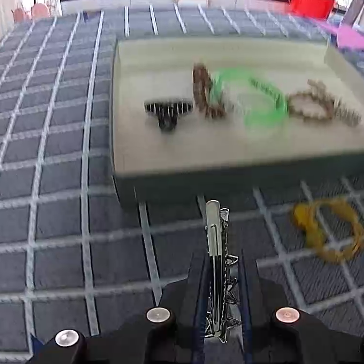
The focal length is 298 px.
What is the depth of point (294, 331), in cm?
7.1
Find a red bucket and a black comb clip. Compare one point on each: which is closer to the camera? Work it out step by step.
Red bucket: at (311, 1), depth ≈ 161.6 cm
Black comb clip: at (168, 112), depth ≈ 24.8 cm
Comparison: 24.8 < 161.6
Closer: black comb clip
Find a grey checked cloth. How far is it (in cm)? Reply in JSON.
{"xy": [29, 218], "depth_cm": 18.4}
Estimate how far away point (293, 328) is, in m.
0.073
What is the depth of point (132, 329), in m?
0.071
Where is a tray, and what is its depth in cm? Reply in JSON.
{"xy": [260, 170], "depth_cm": 21.1}
